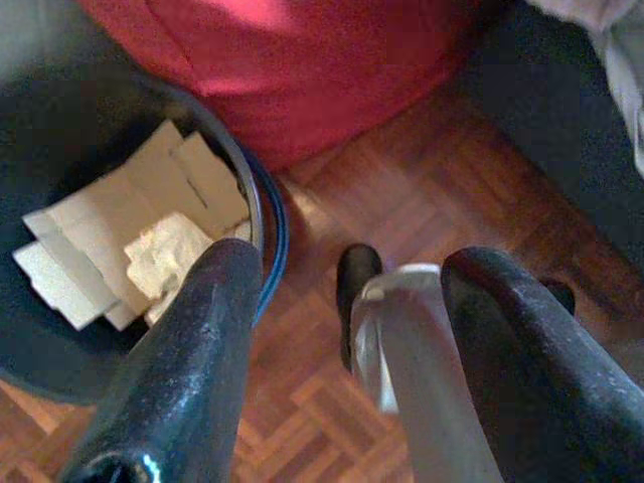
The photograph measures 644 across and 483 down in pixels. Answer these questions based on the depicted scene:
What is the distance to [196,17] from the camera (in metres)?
0.27

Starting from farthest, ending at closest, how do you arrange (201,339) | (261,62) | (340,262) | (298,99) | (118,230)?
(340,262), (118,230), (298,99), (261,62), (201,339)

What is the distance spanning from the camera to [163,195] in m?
0.48

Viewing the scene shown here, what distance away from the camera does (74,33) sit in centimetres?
35.1

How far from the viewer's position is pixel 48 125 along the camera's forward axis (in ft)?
1.32

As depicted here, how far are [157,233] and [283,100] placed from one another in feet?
0.71

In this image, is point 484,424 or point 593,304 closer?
point 484,424

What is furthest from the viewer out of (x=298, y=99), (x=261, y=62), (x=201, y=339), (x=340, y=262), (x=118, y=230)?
(x=340, y=262)

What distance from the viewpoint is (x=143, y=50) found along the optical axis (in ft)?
1.00

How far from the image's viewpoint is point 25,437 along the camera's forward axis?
2.128 feet

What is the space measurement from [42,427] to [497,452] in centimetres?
78.9

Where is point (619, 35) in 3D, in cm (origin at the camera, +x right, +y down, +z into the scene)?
(26.5, -18.3, 35.1)

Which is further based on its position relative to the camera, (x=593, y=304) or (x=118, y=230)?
(x=593, y=304)

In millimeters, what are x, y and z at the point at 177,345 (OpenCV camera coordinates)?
(-22, 16, 61)

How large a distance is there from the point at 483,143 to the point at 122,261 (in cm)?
53.8

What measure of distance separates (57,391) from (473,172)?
592 millimetres

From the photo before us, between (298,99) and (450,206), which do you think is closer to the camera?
(298,99)

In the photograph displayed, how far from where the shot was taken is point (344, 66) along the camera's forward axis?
1.346ft

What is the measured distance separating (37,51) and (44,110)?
6.0 centimetres

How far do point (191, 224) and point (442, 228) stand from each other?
14.65 inches

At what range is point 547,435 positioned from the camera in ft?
0.20

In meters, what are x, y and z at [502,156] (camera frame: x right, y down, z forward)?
(0.281, -0.133, 0.620)

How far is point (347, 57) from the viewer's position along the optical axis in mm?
399
